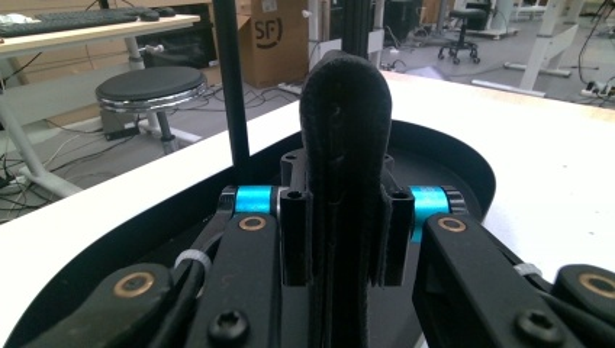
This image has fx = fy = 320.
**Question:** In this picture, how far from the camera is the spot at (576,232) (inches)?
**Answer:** Approx. 8.0 in

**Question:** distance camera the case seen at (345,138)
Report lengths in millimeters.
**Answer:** Approx. 79 mm

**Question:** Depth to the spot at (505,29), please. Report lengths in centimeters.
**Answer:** Approx. 417.4 cm

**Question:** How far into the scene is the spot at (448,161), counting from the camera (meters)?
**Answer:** Approx. 0.258 m

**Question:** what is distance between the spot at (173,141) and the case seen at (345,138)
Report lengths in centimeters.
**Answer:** Approx. 107.6 cm

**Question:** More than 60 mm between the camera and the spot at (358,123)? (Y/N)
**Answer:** Y

